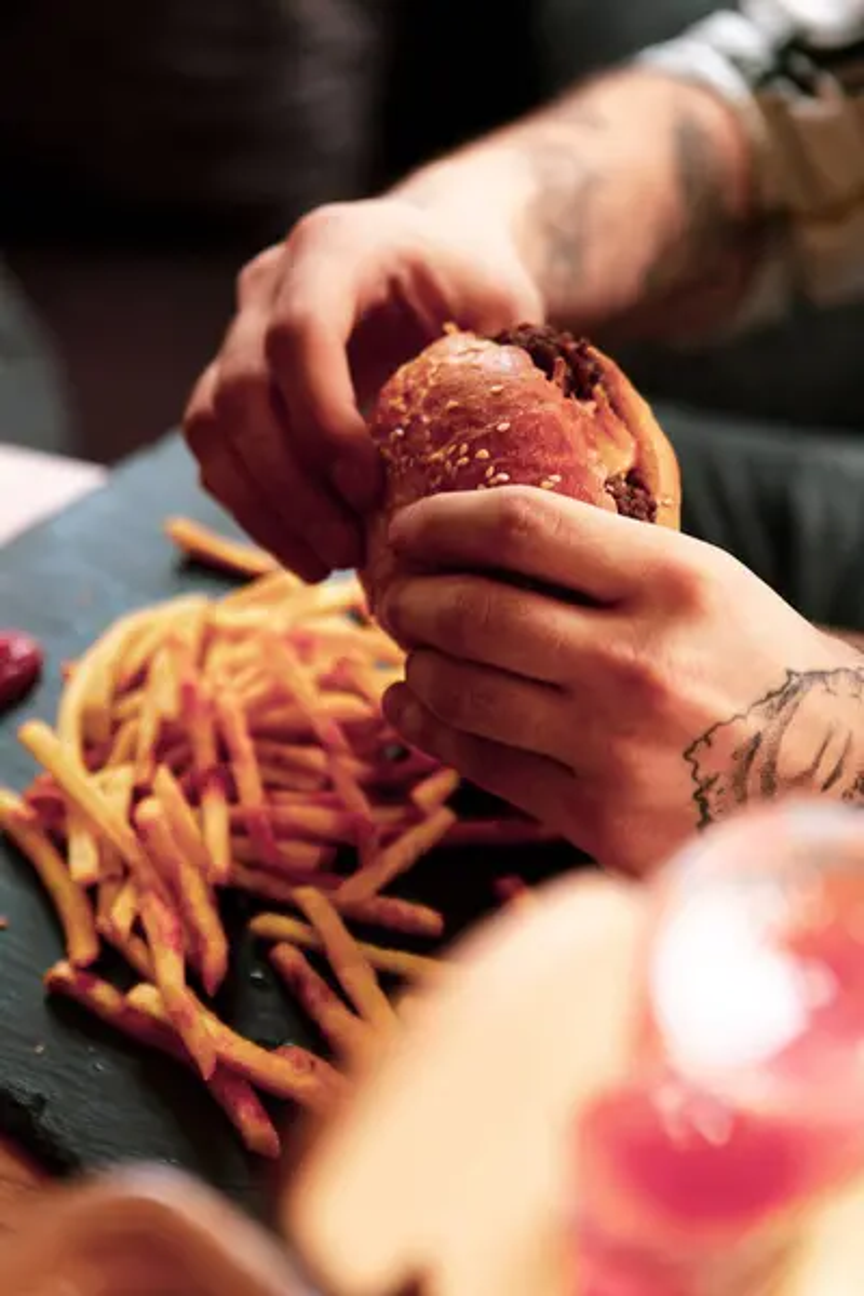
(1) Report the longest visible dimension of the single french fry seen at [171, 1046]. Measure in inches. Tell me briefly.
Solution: 3.2 inches, roughly.
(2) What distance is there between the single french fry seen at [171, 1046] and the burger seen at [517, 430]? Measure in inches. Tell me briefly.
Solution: 7.8 inches
